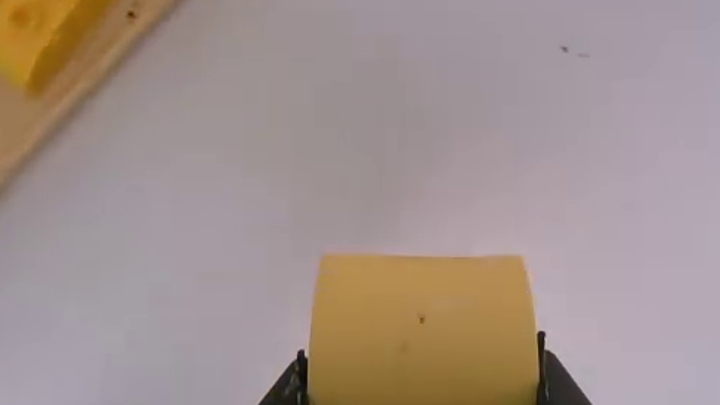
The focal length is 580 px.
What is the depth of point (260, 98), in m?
0.21
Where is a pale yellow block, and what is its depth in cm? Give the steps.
Pixel: (422, 346)
Edge pixels: (309, 393), (535, 393)
Span in the image = 535 - 309 = 226 px
Real span: about 3.1 cm
Distance from the camera = focal length * real span / span in the image = 580 * 3.1 / 226 = 8.0 cm
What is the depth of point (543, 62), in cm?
21.6
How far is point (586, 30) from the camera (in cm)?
21.6
